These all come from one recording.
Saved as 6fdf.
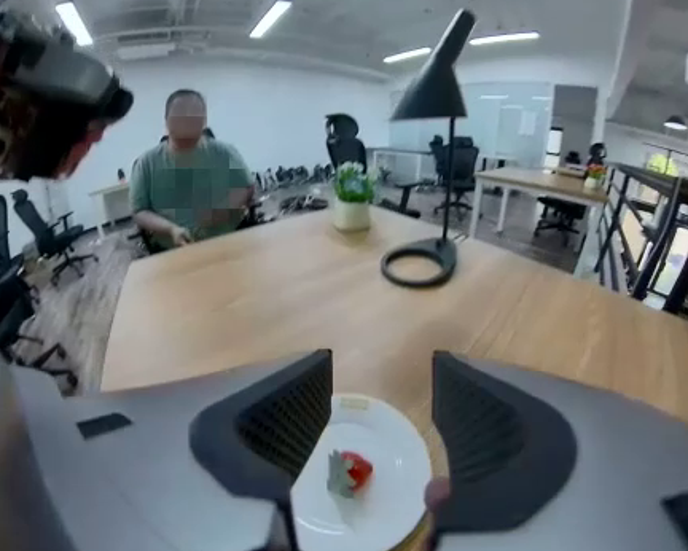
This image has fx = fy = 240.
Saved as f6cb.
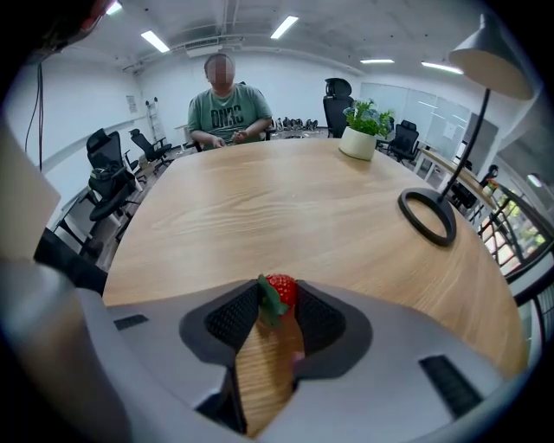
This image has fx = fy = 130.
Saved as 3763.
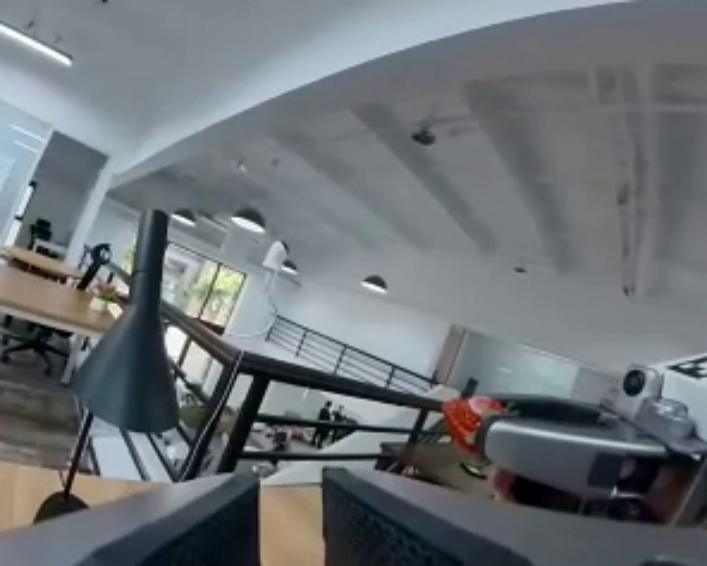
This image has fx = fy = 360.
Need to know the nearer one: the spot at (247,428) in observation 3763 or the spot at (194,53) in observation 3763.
The spot at (247,428) in observation 3763 is nearer the lens.

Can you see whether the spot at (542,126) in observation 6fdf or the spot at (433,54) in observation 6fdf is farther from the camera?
The spot at (542,126) in observation 6fdf is further away.

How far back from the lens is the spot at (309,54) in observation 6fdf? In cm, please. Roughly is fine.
Estimated at 388 cm.

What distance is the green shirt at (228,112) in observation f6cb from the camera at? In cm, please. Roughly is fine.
Approximately 71 cm.

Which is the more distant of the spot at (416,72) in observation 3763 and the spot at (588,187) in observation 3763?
The spot at (588,187) in observation 3763 is the more distant one.

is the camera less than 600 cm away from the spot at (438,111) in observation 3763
yes

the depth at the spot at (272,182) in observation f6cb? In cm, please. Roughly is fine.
About 24 cm.

